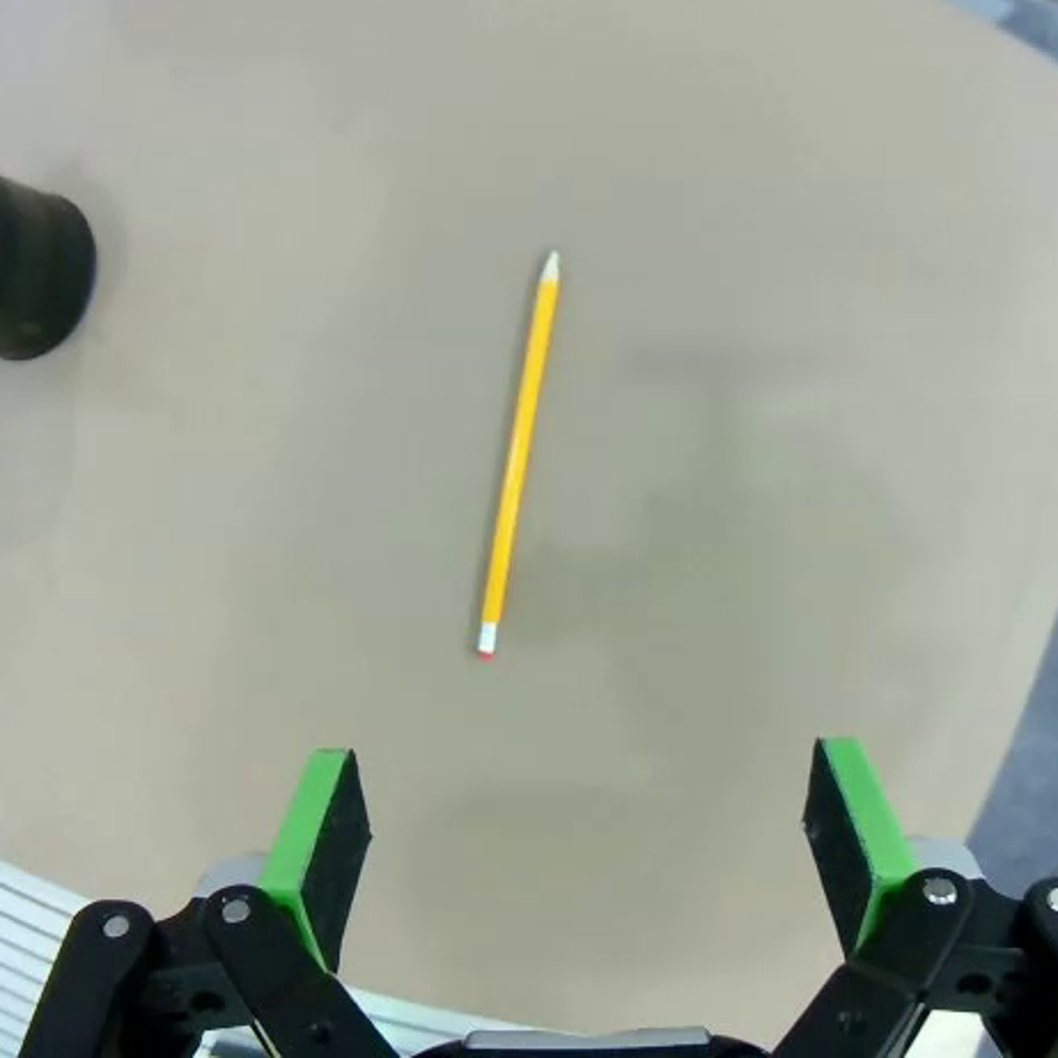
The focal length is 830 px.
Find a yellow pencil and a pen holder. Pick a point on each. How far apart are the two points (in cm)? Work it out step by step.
Yellow pencil: at (522, 448), depth: about 35.7 cm
Pen holder: at (12, 267), depth: about 26.3 cm
Offset in the image plane: about 20.9 cm
Depth offset = 35.7 - 26.3 = 9.4 cm
Straight-line distance = sqrt(offset in the image plane^2 + depth offset^2) = sqrt(20.9^2 + 9.4^2) = 22.9 cm
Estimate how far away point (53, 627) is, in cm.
35.3
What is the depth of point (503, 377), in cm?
35.8
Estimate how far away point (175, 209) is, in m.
0.332
